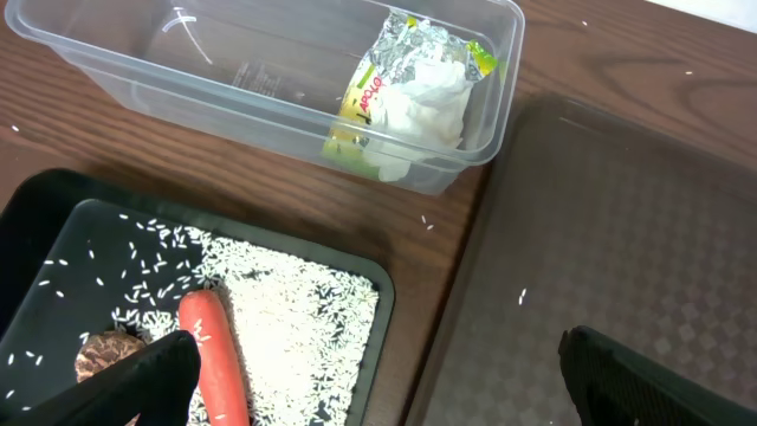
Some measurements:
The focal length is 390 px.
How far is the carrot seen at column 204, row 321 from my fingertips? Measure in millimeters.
The gap is 203 millimeters.
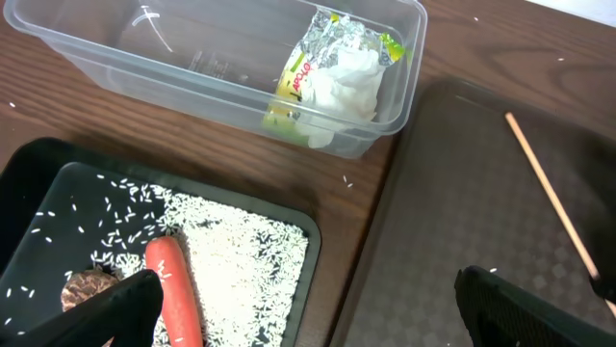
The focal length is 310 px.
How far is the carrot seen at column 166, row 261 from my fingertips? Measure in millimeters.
The gap is 203 millimeters.
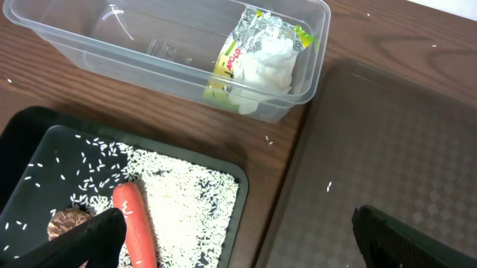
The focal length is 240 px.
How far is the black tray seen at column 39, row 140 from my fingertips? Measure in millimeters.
The gap is 313 millimeters.
